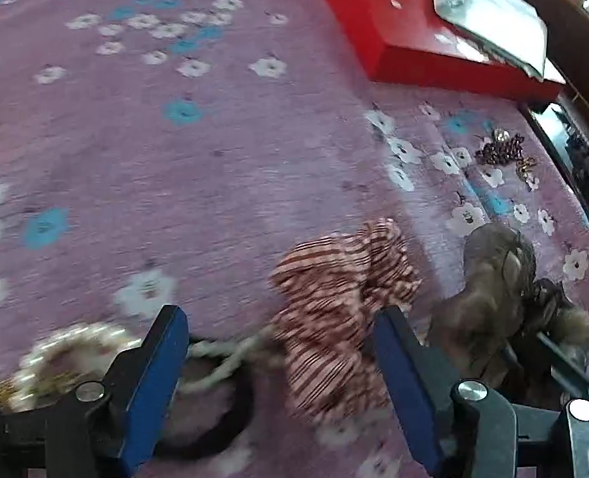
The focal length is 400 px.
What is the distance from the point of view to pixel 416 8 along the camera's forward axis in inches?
11.91

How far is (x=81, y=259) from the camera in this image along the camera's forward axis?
171 millimetres

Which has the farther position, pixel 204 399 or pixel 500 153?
pixel 500 153

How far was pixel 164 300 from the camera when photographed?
0.565 feet

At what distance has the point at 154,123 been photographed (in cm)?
22.0

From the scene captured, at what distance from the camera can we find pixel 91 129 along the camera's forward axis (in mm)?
208

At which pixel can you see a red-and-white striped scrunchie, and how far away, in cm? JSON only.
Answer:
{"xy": [340, 296], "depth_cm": 15.4}

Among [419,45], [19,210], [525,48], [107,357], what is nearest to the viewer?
[107,357]

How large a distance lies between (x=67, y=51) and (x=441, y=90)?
0.991 feet

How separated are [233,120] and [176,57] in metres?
0.08

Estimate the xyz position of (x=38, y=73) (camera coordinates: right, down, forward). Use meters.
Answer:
(-0.183, -0.116, 0.220)

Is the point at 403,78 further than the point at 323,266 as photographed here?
Yes

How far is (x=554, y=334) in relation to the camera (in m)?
0.16

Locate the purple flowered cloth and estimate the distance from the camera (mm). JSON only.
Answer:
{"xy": [106, 143], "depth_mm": 206}

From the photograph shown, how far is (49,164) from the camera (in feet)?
0.62

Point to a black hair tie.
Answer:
[221, 431]

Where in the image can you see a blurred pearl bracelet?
(74,351)

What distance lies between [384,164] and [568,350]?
154 mm

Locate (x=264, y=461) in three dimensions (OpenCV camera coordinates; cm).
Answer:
(-1.2, 9.4, 14.8)

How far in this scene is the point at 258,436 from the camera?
0.15 m

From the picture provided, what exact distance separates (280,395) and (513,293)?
0.11 metres
